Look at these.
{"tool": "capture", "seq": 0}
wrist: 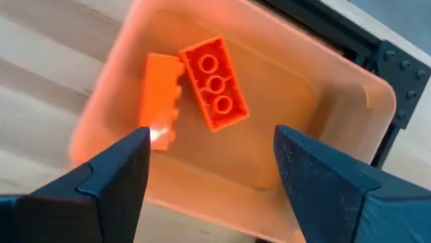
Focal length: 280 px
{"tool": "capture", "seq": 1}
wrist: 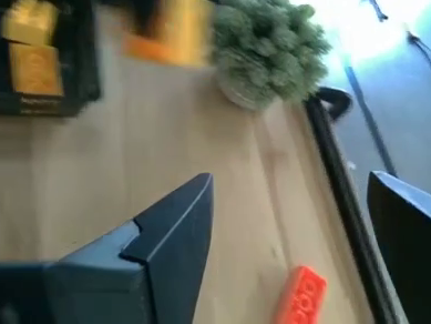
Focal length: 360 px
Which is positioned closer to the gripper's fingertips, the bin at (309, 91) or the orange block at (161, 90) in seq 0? the orange block
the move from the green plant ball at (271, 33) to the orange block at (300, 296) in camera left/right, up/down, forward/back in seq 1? right 2.8 cm, down 25.8 cm, back 2.5 cm
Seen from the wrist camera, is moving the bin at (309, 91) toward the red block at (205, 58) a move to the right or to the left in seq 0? left
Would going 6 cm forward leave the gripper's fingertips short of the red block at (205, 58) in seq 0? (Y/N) Y
